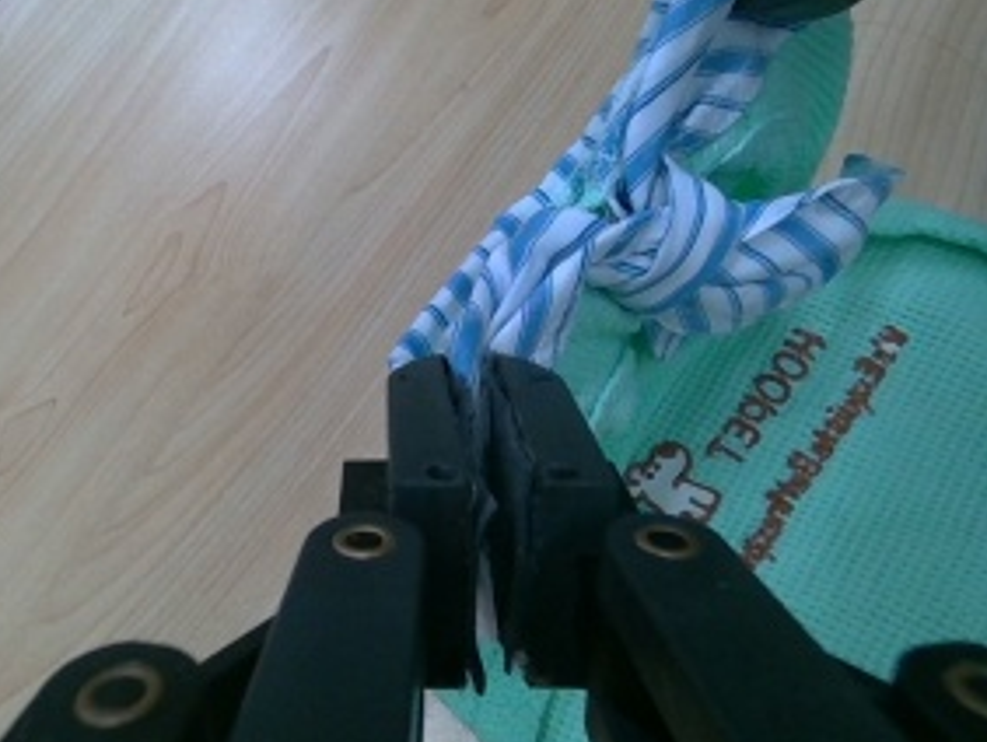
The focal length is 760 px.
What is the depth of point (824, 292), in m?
0.209
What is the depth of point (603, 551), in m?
0.071
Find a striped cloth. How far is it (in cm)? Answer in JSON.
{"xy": [705, 260], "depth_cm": 10.6}
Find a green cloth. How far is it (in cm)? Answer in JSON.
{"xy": [897, 425], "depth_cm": 19.3}
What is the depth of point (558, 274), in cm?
9.9
